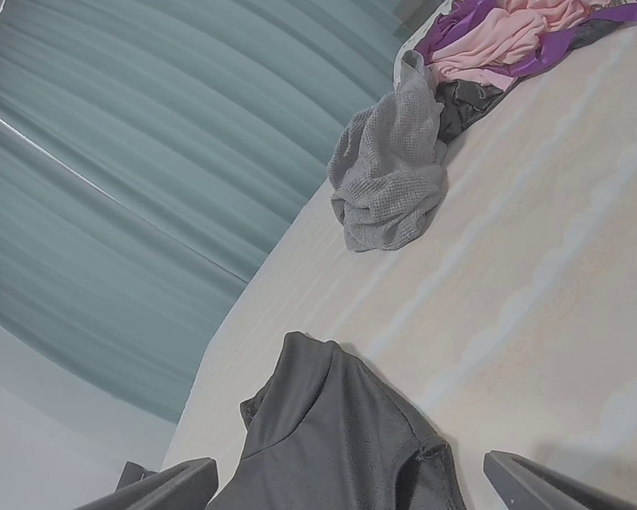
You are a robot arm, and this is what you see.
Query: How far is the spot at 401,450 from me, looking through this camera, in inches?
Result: Looks like 4.8 inches.
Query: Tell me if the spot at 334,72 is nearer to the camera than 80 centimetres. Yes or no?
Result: no
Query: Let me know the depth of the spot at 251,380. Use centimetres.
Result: Close to 45.7 centimetres.
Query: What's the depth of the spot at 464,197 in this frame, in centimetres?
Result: Looks like 24.4 centimetres.
